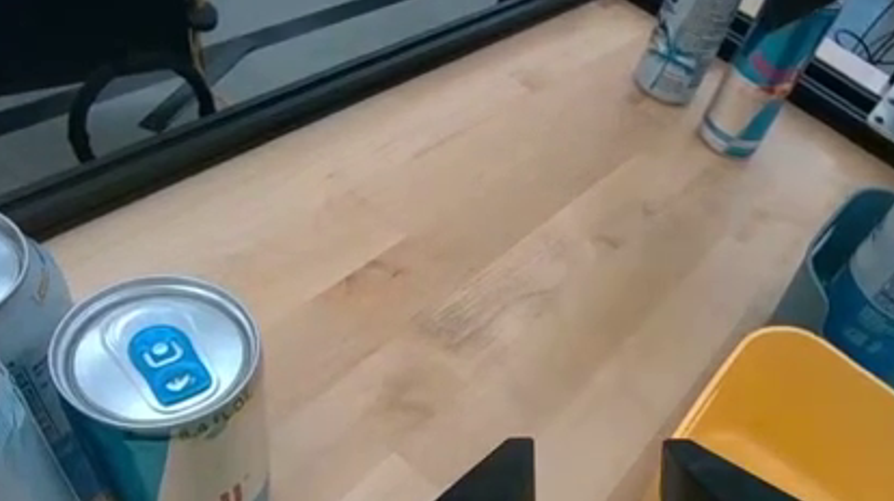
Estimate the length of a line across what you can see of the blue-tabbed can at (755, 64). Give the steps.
Physical span ≈ 4.7 cm
Opposite edges: (737, 53), (790, 85)
Span in pixels = √((790 − 737)² + (85 − 53)²) = 62 px
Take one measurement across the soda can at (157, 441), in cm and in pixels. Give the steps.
Physical span ≈ 5.0 cm
Opposite edges: (99, 470), (260, 391)
Span in pixels = √((260 − 99)² + (470 − 391)²) = 179 px
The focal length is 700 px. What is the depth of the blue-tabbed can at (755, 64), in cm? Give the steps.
Distance from the camera = focal length × physical span ÷ span in pixels = 700 × 4.7 ÷ 62 = 53.1 cm
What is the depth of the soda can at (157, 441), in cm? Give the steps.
Distance from the camera = focal length × physical span ÷ span in pixels = 700 × 5.0 ÷ 179 = 19.6 cm
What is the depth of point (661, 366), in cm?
41.8
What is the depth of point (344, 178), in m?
0.44
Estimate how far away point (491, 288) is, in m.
0.42
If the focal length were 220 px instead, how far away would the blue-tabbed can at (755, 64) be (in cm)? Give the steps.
Distance from the camera = focal length × physical span ÷ span in pixels = 220 × 4.7 ÷ 62 = 16.7 cm
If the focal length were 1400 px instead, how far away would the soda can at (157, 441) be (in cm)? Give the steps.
Distance from the camera = focal length × physical span ÷ span in pixels = 1400 × 5.0 ÷ 179 = 39.1 cm
